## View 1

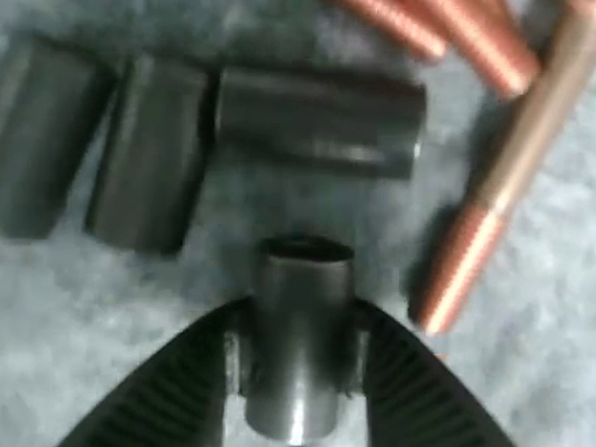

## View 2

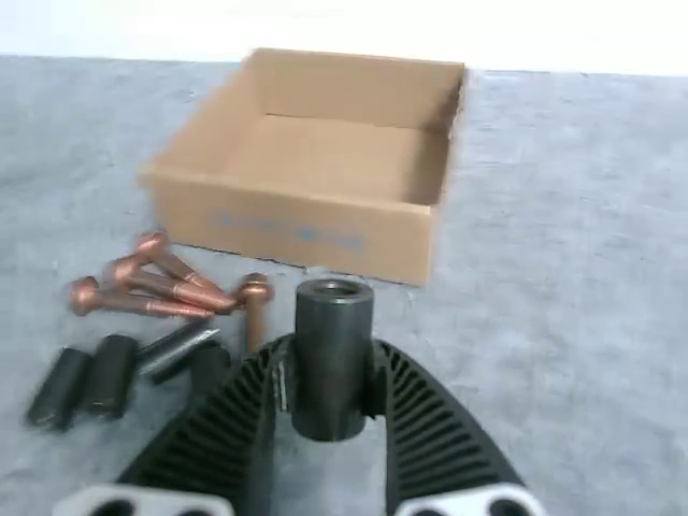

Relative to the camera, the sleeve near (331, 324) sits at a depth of 0.114 m.
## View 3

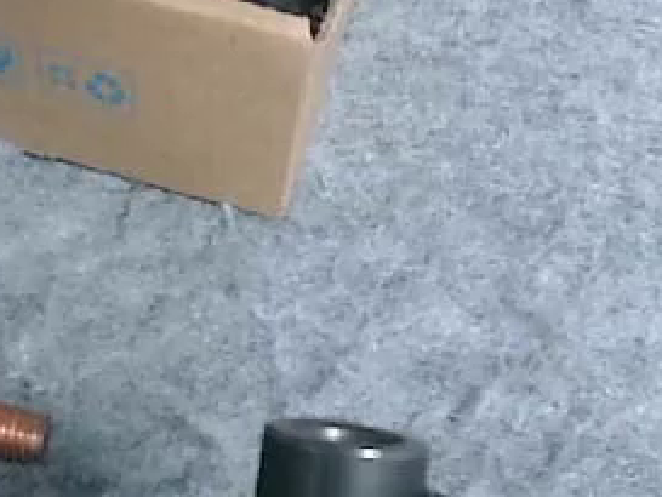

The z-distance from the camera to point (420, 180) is 0.249 m.
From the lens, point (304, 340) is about 0.218 m away.
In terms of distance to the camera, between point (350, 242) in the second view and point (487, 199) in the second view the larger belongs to point (487, 199) in the second view.
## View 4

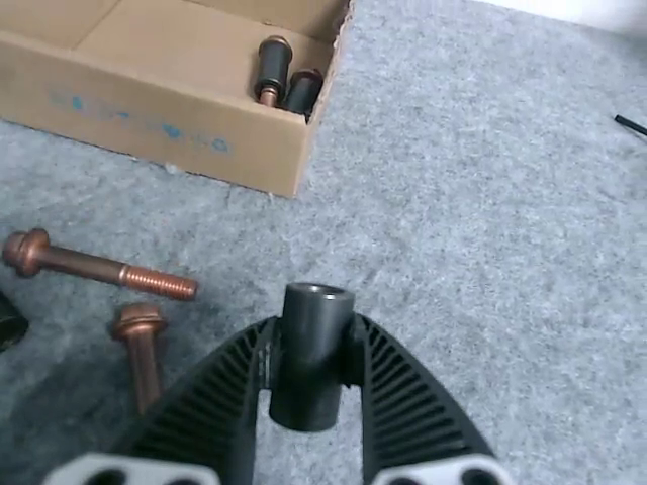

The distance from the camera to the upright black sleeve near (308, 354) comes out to 0.122 m.
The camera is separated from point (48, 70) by 0.195 m.
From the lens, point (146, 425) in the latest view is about 0.085 m away.
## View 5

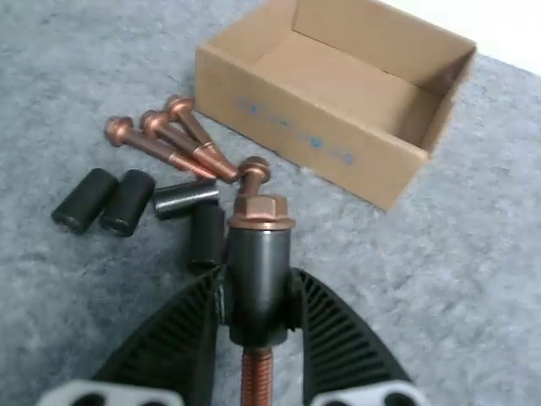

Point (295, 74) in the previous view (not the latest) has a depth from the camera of 0.268 m.
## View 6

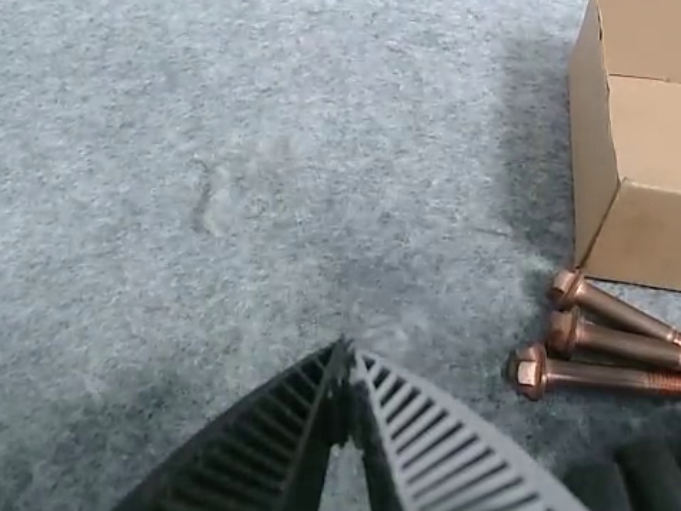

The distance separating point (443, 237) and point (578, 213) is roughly 0.058 m.
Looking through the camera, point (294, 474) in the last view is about 0.094 m away.
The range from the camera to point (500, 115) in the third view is 0.267 m.
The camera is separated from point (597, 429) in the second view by 0.198 m.
